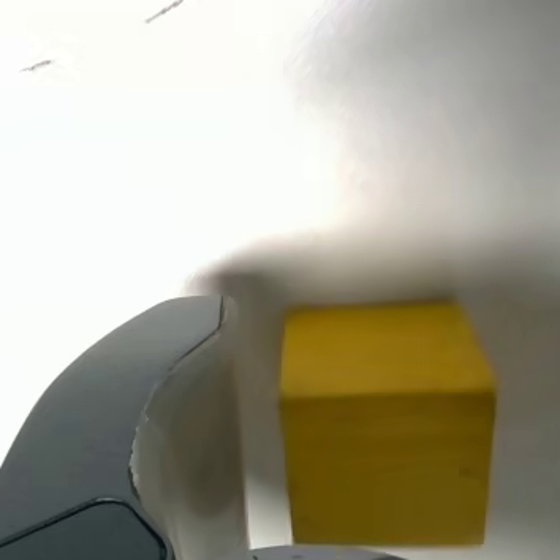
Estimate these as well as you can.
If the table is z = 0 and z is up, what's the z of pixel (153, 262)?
approximately 0.0cm

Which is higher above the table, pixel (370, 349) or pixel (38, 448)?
pixel (38, 448)

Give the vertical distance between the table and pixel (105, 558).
approximately 9.0cm

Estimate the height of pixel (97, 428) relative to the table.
approximately 7.0cm

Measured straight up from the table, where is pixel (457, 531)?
approximately 3.9cm

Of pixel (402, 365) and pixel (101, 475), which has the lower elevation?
pixel (402, 365)

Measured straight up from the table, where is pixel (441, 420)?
approximately 3.6cm

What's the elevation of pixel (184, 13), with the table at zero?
approximately 0.0cm

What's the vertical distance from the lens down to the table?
approximately 13.6cm

